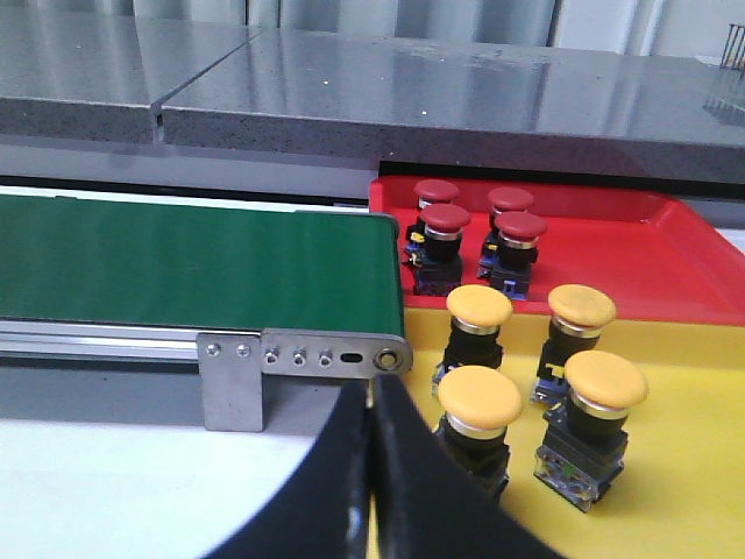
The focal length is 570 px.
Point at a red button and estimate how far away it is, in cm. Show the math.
Location: (446, 218)
Edges: (421, 218), (469, 218)
Size in the image = 469 - 421 = 48 px
True size: about 3.5 cm
Distance = focal length * true size / size in the image = 570 * 3.5 / 48 = 41.6 cm
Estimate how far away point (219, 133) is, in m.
0.577
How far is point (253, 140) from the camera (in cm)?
57.9
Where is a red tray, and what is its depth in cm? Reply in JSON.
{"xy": [634, 245], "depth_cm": 57.1}
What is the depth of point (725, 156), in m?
0.574
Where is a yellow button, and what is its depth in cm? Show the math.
Location: (477, 395)
Edges: (447, 373), (513, 419)
Size in the image = sqrt((513 - 447)^2 + (419 - 373)^2) = 80 px
True size: about 3.6 cm
Distance = focal length * true size / size in the image = 570 * 3.6 / 80 = 25.6 cm
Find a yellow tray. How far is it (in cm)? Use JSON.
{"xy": [676, 501], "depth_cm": 30.6}
